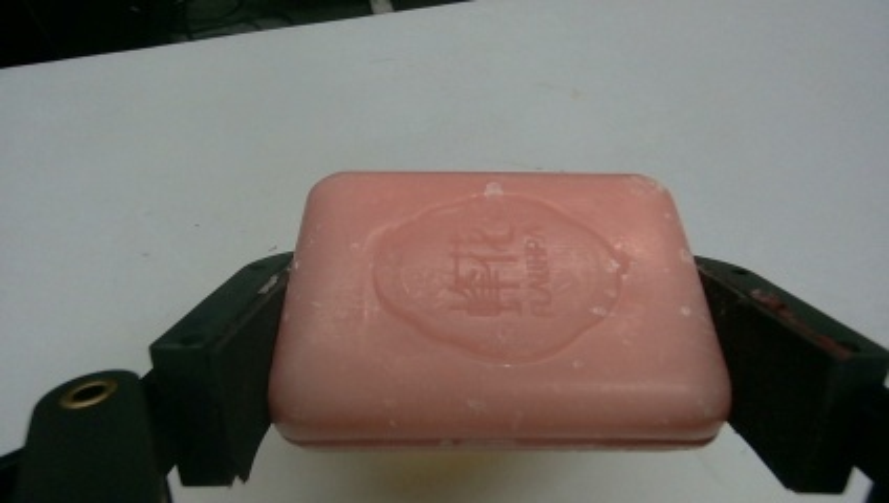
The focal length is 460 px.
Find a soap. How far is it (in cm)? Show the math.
Pixel: (497, 309)
Endpoints: (284, 310), (707, 310)
Span in the image = 707 - 284 = 423 px
Physical span ≈ 7.3 cm
Distance from the camera = focal length · physical span / span in the image = 460 · 7.3 / 423 = 7.9 cm
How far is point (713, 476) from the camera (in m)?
0.17
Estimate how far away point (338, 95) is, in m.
0.28
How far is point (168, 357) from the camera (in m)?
0.06
